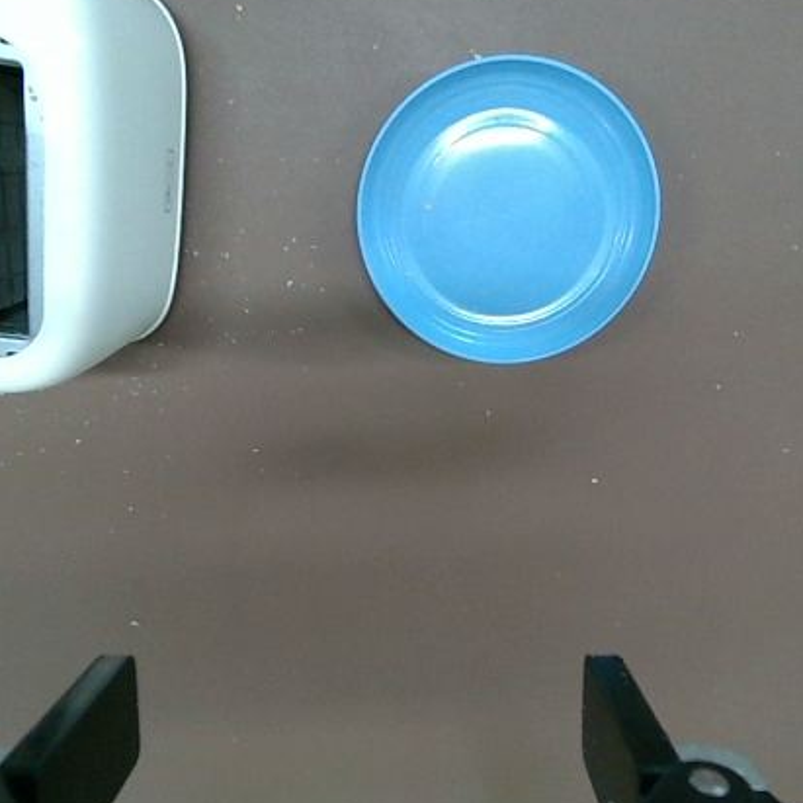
Moving the toaster which way, right or left, would make it more off-centre in the picture?

left

With pixel columns counted from the left edge, is the toaster's column minus the centre column positive or negative?

negative

